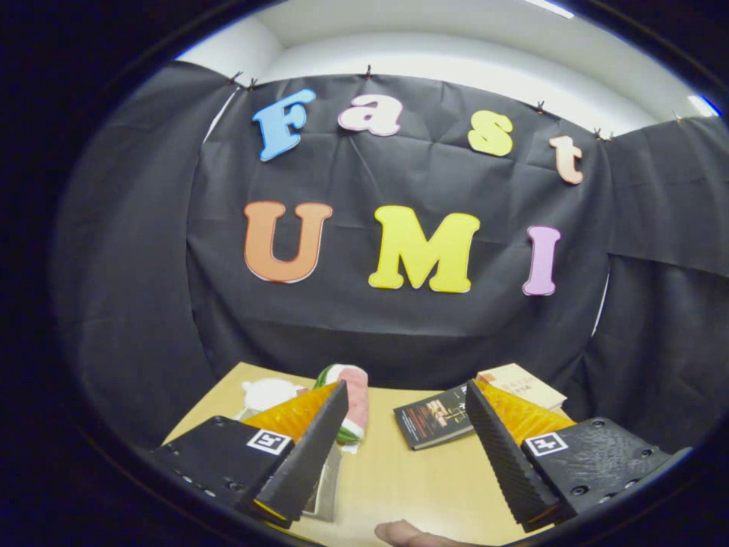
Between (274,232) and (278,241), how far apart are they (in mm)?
42

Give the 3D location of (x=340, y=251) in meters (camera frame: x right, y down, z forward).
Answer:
(-0.083, -0.087, 0.831)

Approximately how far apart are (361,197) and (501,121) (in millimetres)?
709

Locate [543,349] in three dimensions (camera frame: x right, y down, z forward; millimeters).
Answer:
(751, 386, 798)

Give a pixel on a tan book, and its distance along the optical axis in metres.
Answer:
(524, 384), 0.527 metres

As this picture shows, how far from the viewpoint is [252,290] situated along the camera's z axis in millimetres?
857

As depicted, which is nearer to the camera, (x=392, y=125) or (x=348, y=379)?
(x=348, y=379)

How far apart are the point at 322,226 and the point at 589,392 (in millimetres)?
1460

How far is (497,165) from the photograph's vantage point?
0.74 meters

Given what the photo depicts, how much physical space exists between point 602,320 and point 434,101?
1357 millimetres

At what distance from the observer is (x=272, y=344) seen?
0.87 m

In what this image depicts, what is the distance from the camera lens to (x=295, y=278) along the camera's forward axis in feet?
2.78

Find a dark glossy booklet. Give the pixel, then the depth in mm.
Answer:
[431, 416], 510 mm

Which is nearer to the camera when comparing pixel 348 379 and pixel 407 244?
pixel 348 379

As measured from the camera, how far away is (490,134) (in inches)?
28.51

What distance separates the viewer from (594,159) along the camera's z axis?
2.079 feet

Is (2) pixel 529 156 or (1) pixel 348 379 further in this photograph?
(2) pixel 529 156

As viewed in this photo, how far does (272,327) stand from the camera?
2.814 ft

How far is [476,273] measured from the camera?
798mm

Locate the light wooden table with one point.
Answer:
[410,479]
